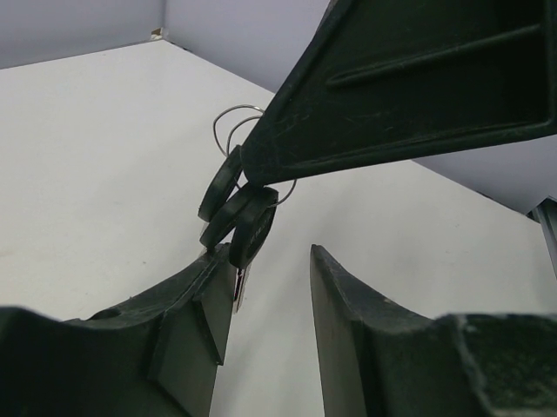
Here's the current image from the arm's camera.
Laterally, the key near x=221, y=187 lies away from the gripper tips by 16mm to the left.
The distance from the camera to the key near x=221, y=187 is 117mm.
